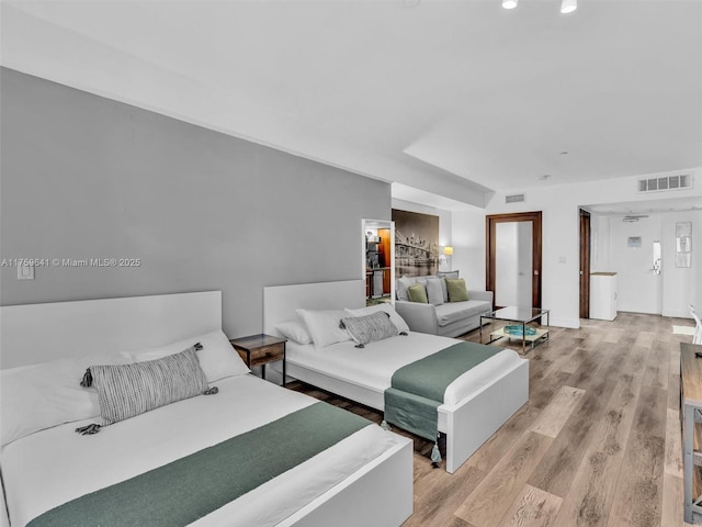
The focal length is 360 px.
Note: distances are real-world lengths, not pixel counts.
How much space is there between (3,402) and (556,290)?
7239 millimetres

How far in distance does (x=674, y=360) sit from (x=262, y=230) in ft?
17.1

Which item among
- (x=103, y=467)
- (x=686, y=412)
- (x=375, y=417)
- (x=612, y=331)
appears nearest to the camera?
(x=103, y=467)

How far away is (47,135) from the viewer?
2.29 metres

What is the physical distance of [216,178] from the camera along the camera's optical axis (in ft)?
10.4

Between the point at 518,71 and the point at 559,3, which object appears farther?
the point at 518,71

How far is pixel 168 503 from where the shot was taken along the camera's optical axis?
1.32 m

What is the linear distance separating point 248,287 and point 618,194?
19.6 feet

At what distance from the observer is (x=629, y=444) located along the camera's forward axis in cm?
263

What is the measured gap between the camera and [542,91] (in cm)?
290

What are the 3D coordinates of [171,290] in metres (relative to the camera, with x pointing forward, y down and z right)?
(2.88, 0.21, -1.42)

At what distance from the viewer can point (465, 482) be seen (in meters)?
2.21

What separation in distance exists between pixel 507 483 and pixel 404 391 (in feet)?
2.64

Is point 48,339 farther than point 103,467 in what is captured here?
Yes

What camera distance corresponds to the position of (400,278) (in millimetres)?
6059

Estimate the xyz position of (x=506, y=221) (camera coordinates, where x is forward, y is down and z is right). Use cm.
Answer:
(723, -84, 308)

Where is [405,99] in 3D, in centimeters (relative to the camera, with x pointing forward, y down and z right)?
(300, -135, 45)

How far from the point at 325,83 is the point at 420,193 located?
3.15 metres

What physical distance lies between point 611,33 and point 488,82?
2.56 feet

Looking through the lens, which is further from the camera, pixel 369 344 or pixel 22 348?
pixel 369 344

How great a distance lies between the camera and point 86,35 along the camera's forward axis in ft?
7.39

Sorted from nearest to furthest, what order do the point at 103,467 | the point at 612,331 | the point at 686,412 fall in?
the point at 103,467
the point at 686,412
the point at 612,331

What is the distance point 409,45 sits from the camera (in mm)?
2244
